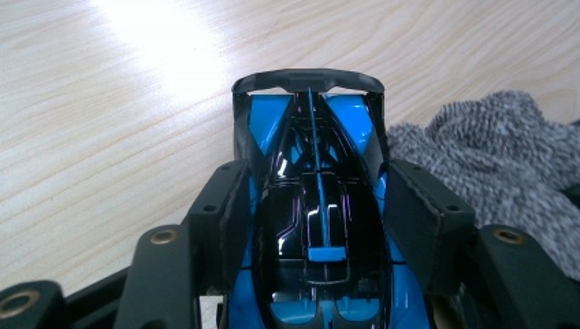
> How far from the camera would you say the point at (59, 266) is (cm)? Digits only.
11.8
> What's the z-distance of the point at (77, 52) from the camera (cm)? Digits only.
19.4
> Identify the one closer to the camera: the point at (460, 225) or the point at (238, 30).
point at (460, 225)
